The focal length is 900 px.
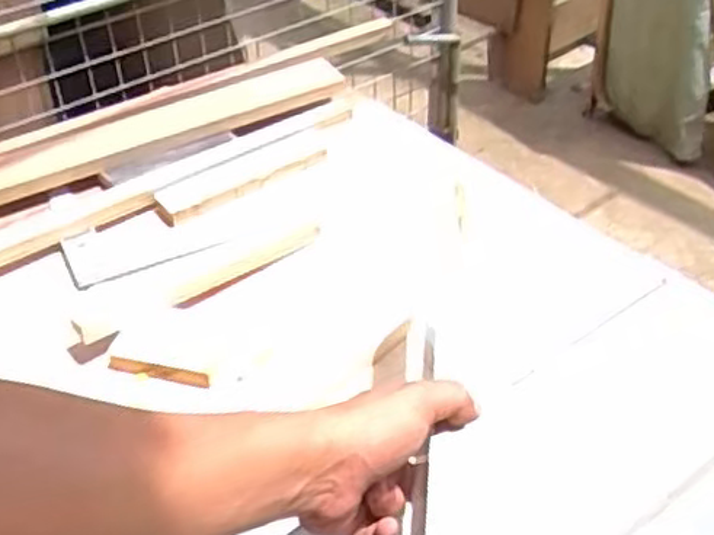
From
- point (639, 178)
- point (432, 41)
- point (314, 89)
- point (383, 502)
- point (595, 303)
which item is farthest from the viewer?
point (639, 178)

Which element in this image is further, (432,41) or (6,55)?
(432,41)

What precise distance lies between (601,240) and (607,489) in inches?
12.21

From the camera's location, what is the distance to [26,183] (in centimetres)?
98.6

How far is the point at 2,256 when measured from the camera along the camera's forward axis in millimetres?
882

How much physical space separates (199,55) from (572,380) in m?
1.168

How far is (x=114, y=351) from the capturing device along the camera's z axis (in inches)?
30.87

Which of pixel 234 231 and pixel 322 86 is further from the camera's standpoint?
pixel 322 86

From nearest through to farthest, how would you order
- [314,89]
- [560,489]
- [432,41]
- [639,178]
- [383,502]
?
[383,502] → [560,489] → [314,89] → [432,41] → [639,178]

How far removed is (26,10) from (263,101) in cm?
57.4

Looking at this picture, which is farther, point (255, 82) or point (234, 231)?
point (255, 82)

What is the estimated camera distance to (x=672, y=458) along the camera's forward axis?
696mm

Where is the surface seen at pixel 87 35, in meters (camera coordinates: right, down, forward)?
(-0.454, -0.391, 1.496)

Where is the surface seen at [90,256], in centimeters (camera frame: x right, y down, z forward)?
(-27.4, -1.1, 91.5)

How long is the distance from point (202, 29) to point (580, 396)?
46.09 inches

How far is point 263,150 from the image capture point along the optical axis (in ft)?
3.369

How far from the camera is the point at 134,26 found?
1.553 m

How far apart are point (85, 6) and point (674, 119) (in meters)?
1.796

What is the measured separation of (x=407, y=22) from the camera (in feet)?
7.061

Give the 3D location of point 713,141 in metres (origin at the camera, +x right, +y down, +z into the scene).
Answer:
(1.008, -0.356, 2.569)

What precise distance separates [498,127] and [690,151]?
1.831 ft

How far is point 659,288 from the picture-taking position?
841 mm

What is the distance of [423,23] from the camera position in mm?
2158
